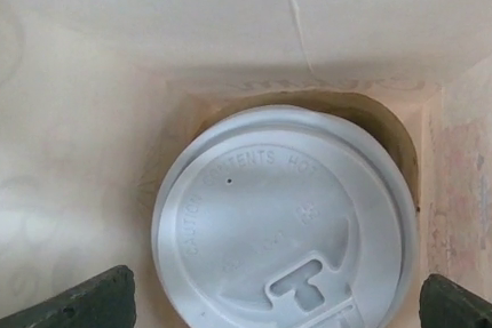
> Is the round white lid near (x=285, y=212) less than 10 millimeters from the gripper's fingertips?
no
